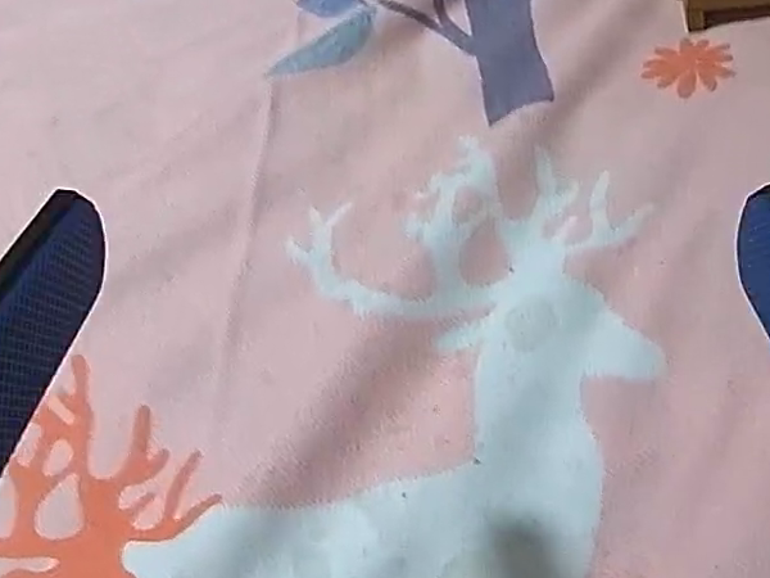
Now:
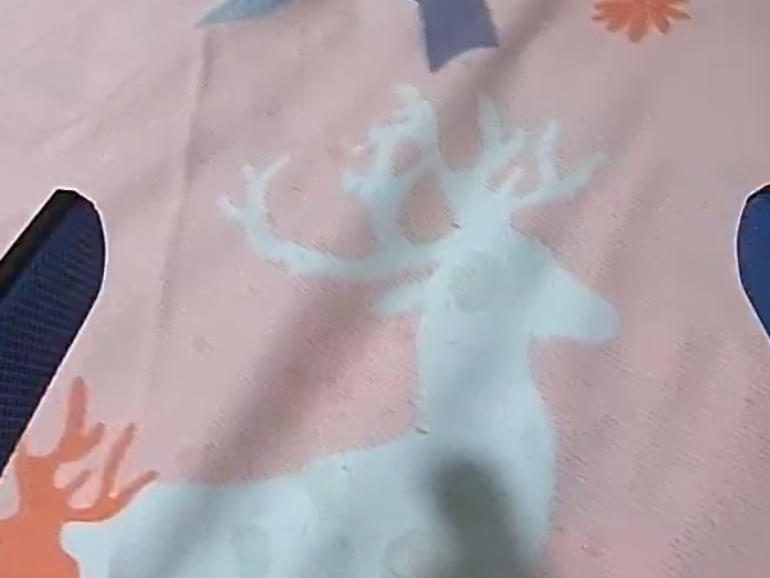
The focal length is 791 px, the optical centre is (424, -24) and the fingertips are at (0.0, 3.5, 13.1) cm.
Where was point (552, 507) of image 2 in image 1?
[598, 537]
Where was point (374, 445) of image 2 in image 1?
[431, 473]
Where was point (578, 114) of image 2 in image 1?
[628, 167]
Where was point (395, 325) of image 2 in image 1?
[454, 362]
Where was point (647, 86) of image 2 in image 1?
[695, 140]
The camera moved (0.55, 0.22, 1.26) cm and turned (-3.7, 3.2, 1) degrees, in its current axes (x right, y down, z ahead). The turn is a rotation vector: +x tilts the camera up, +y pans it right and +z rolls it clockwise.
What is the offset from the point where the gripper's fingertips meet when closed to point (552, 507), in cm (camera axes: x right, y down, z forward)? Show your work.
In image 1: (598, 537)
Lens distortion: too large to triangulate
Estimated depth: about 13.5 cm
Right of the camera: about 2.7 cm
Down from the camera: about 11.0 cm
Offset = (right, down, depth) - fingertips = (2.7, 11.0, 13.5) - (0.0, 3.5, 13.1) = (2.7, 7.5, 0.4) cm
Between the fingers? no
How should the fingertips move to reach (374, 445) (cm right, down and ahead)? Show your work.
In image 1: (431, 473)
Lens distortion: too large to triangulate
Estimated depth: about 15.2 cm
Right of the camera: about -1.1 cm
Down from the camera: about 10.3 cm
Offset = (right, down, depth) - fingertips = (-1.1, 10.3, 15.2) - (0.0, 3.5, 13.1) = (-1.1, 6.8, 2.1) cm
Between the fingers? no
